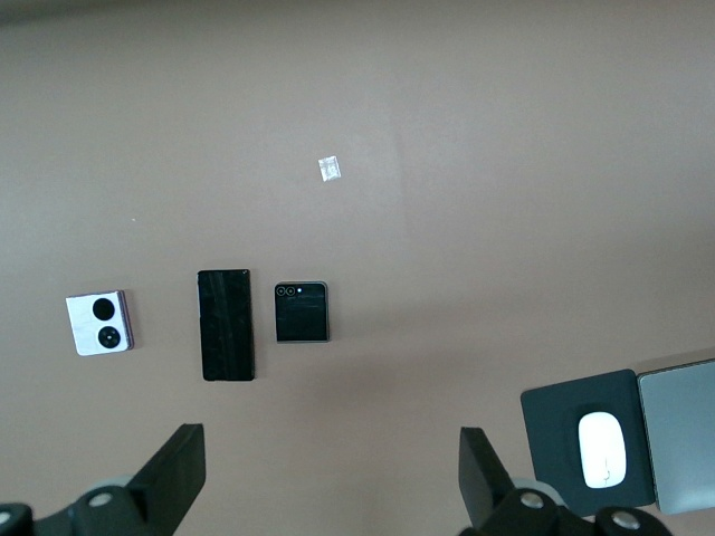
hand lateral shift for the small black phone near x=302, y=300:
left: 0.07 m
